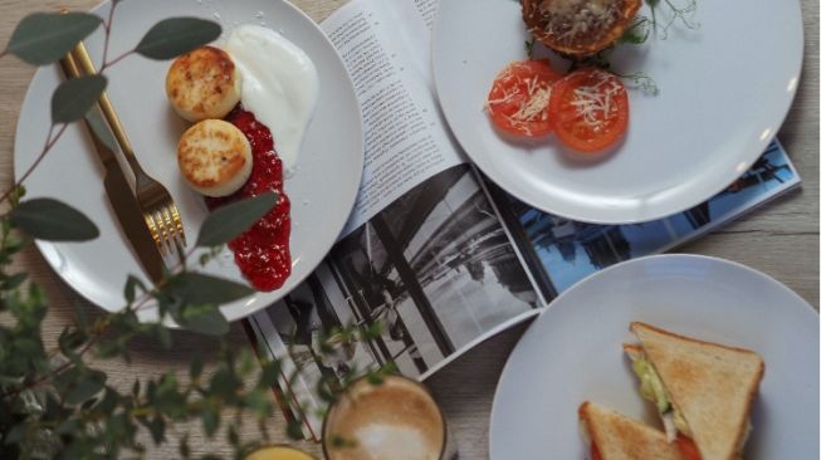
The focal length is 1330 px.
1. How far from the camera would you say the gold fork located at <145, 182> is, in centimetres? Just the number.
104
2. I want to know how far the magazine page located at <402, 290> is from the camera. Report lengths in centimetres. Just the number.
105
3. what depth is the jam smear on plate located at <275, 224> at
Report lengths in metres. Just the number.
1.04
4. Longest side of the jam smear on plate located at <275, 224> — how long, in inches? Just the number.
5
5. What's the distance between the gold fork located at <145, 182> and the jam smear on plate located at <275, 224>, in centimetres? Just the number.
11
